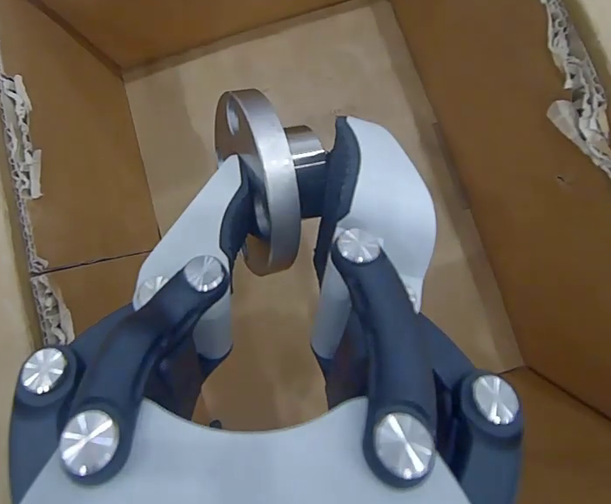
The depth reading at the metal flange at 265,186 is 10.9 cm.
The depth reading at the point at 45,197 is 16.9 cm.
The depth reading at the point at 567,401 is 25.8 cm.
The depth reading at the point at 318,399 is 31.6 cm.
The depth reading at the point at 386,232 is 9.5 cm.
